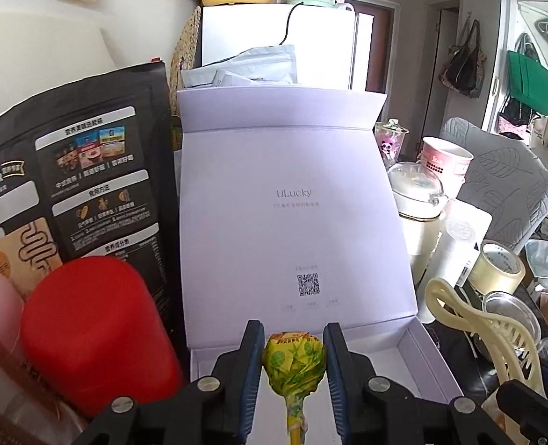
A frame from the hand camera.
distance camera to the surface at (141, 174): 214 millimeters
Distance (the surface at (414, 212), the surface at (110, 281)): 293 millimeters
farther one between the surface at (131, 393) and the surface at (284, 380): the surface at (131, 393)
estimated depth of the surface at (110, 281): 156 millimeters
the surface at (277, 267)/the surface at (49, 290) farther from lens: the surface at (277, 267)
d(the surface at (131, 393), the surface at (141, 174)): 163 millimeters
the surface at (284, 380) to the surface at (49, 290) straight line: 160 millimeters
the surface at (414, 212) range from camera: 289 millimeters
